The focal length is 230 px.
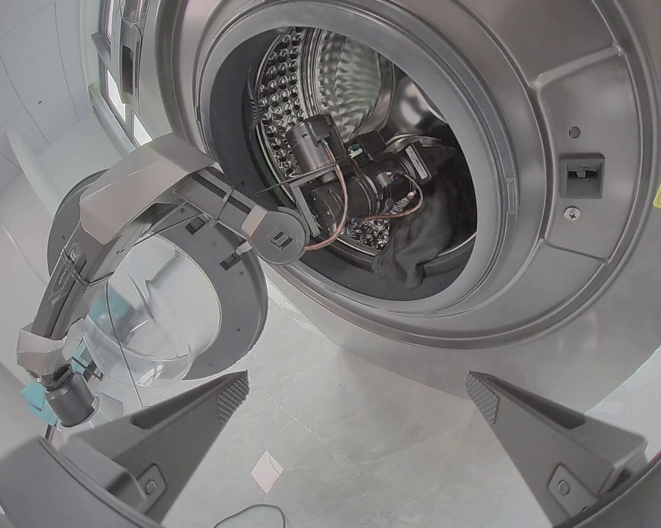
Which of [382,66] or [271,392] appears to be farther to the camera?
[271,392]

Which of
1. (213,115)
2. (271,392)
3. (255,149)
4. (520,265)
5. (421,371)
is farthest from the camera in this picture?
(271,392)

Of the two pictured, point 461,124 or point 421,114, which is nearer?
point 461,124

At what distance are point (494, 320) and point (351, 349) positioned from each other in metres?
0.444

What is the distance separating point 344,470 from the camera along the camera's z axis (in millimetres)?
402

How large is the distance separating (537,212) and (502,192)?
24mm

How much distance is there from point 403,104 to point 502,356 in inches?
15.52

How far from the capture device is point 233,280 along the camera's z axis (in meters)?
0.368

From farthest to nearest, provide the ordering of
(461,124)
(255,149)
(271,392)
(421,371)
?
(271,392) → (421,371) → (255,149) → (461,124)

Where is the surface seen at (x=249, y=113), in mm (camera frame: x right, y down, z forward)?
(-98, -175, 239)

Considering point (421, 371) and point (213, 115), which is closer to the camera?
point (213, 115)

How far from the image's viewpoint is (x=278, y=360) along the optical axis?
0.744 m

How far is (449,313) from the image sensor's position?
0.688ft

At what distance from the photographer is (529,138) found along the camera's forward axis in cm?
7.3

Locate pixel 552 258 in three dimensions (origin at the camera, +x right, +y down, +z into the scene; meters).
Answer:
(0.131, -0.002, 0.103)

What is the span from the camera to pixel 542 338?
5.65 inches

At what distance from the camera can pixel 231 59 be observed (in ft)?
0.449

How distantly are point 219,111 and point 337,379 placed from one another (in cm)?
61.4

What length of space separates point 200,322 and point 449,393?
0.502m

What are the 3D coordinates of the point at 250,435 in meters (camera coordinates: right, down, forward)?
(-0.241, 0.500, 0.576)

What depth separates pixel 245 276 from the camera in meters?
0.369

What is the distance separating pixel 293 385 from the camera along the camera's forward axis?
640mm
